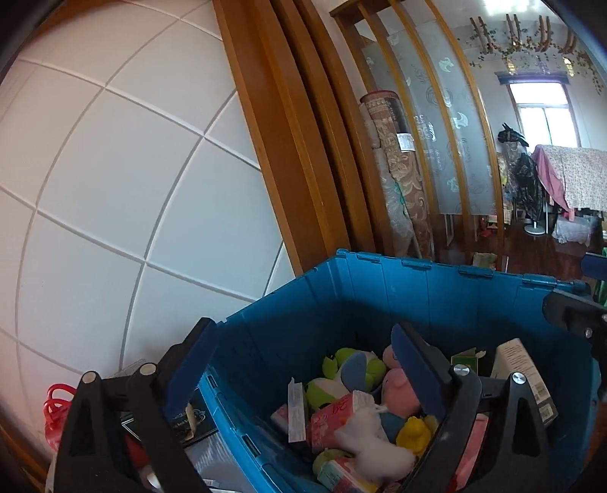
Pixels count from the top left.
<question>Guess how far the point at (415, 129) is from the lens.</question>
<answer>1.039 metres</answer>
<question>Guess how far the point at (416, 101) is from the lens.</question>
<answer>0.983 metres</answer>
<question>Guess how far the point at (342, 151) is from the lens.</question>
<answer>0.765 metres</answer>
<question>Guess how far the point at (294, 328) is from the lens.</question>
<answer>0.496 metres</answer>
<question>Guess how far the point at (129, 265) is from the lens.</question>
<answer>0.523 metres</answer>
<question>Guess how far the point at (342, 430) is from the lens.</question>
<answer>0.272 metres</answer>
